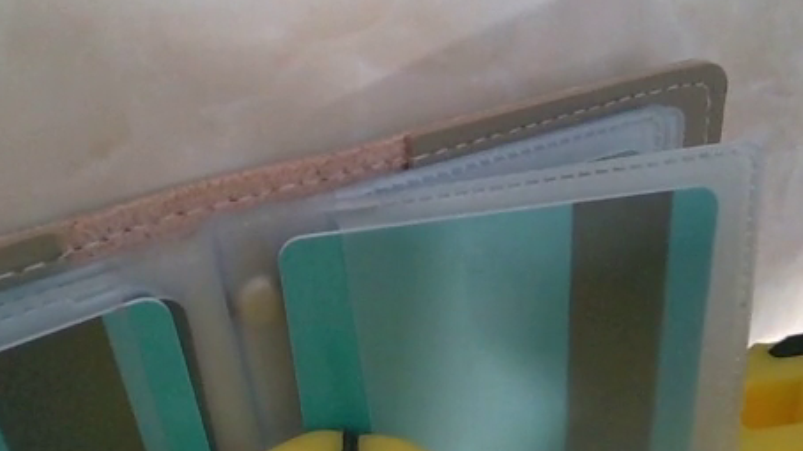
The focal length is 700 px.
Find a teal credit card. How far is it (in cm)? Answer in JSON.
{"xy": [524, 343], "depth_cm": 9.1}
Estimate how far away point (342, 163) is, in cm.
9.0
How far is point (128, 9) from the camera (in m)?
0.073
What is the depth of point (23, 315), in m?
0.075
